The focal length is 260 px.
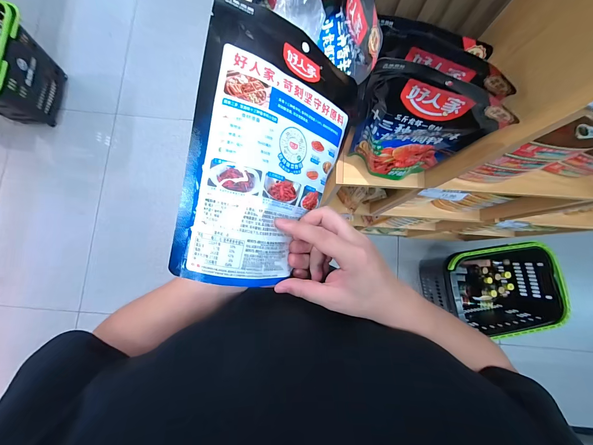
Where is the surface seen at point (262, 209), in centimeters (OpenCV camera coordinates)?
(-3.1, -1.2, 23.5)

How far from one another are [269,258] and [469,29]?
468 millimetres

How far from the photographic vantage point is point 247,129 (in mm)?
224

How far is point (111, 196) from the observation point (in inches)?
66.10

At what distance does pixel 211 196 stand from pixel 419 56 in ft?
1.09

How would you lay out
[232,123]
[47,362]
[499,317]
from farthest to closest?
[499,317]
[47,362]
[232,123]

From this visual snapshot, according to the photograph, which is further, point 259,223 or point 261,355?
point 261,355

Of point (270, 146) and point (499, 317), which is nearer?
point (270, 146)

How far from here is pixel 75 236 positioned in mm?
1811

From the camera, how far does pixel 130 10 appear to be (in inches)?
74.48

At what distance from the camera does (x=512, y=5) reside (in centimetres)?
34.4

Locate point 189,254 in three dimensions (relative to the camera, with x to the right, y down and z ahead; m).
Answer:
(-0.096, 0.029, 0.230)

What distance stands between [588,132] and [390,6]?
0.35 metres

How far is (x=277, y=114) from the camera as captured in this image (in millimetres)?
239

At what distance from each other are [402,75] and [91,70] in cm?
230.9

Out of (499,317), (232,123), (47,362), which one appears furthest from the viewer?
(499,317)

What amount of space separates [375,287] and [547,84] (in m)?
0.31

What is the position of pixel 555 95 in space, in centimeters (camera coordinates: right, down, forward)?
(28.2, -13.9, 27.9)

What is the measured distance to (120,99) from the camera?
5.824 ft

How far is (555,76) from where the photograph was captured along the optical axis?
283 mm

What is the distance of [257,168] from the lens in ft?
0.76

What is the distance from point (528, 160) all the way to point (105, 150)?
2.08m

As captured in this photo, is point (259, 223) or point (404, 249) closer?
point (259, 223)
